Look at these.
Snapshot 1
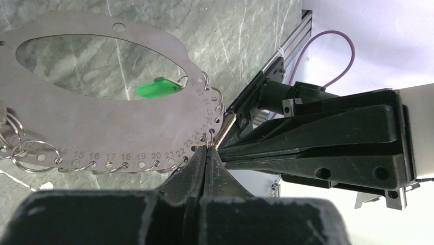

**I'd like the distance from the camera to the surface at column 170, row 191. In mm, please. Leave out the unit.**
77

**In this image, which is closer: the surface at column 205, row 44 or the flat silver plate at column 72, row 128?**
flat silver plate at column 72, row 128

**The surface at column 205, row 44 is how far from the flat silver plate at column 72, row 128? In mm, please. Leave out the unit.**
213

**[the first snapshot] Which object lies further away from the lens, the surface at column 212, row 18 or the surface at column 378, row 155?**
surface at column 212, row 18

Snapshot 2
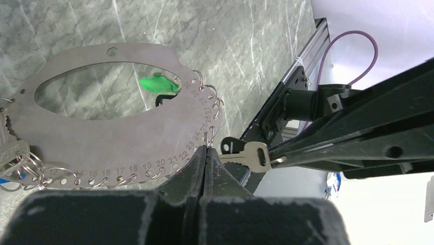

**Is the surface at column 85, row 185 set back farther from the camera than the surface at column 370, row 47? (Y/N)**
N.

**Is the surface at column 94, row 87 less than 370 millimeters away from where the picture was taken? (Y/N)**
Y.

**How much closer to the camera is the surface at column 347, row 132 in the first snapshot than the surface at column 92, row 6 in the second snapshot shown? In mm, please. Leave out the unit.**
64

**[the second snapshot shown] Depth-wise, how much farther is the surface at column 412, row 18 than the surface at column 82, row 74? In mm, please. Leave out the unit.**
288

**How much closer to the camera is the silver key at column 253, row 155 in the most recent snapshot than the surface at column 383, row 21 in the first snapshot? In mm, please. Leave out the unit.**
349

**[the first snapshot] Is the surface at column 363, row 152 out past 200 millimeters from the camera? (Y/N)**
N.

